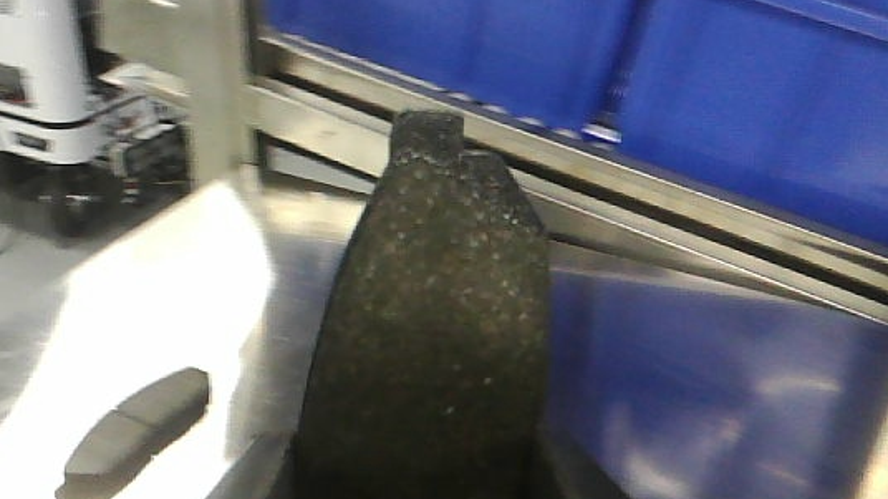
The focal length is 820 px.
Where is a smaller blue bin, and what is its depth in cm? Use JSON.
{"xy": [787, 96], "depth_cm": 63.5}
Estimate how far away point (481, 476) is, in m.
0.113
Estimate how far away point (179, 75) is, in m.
0.789
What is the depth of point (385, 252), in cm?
11.4
